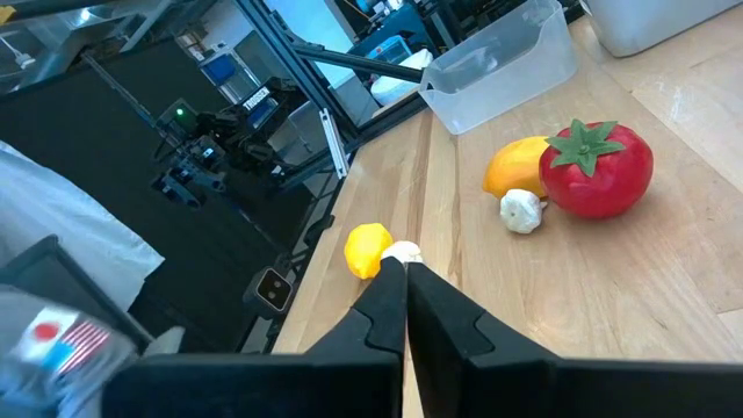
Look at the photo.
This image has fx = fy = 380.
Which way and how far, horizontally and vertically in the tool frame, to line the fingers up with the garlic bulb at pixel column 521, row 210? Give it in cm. Shift 10.6 cm to the right and 4.9 cm down.
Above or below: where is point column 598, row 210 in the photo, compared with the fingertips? Point column 598, row 210 appears above the fingertips in the photo.
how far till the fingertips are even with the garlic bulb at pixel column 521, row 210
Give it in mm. Close to 185 mm.
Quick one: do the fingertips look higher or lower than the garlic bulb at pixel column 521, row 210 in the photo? In the photo, the fingertips appear lower than the garlic bulb at pixel column 521, row 210.
